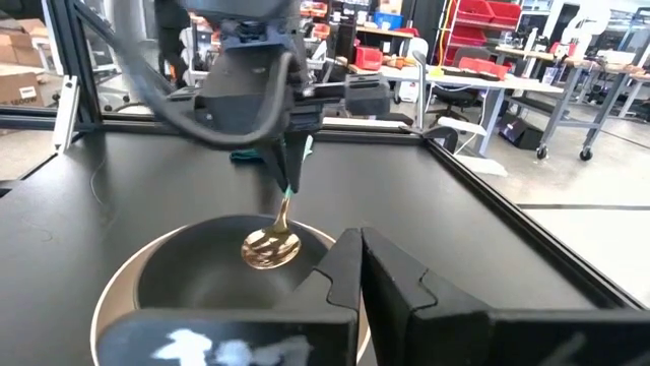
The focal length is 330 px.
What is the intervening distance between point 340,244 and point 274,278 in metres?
0.230

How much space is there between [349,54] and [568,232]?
1.906 metres

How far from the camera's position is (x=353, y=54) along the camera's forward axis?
2.405 meters

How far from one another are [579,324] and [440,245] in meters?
0.429

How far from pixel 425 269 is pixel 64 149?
2.231 feet

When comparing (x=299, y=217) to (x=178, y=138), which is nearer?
(x=299, y=217)

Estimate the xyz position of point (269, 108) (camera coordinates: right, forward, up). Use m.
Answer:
(-0.034, 0.193, 0.045)

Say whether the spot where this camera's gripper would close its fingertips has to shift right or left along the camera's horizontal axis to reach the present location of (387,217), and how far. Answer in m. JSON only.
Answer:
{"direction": "right", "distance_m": 0.081}

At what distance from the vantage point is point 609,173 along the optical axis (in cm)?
308.3

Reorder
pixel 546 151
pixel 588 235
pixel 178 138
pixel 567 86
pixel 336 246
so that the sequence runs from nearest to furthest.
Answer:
pixel 336 246
pixel 178 138
pixel 588 235
pixel 567 86
pixel 546 151

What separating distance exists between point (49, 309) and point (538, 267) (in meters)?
0.538

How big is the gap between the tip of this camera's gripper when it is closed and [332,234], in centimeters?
32.9

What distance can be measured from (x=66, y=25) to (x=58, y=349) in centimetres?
54.3

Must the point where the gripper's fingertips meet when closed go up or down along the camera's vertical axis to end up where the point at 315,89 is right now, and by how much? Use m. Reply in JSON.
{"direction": "up", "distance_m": 0.091}

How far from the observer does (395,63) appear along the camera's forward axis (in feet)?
8.104

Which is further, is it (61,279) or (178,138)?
(178,138)

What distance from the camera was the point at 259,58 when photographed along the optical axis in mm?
212

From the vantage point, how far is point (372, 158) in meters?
0.676

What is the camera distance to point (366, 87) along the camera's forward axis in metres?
0.241

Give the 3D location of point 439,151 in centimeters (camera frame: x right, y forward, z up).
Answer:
(25.4, 73.1, 7.1)

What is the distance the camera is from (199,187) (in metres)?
0.500

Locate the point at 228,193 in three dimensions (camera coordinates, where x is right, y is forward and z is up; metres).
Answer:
(-0.149, 0.494, -0.015)

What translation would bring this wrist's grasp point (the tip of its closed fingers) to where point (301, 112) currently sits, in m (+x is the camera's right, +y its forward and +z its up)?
(-0.030, 0.147, 0.075)

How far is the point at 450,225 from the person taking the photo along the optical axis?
48.6 centimetres

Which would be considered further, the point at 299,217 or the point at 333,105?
the point at 299,217

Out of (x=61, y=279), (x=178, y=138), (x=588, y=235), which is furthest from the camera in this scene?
(x=588, y=235)

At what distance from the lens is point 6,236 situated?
36.0 cm
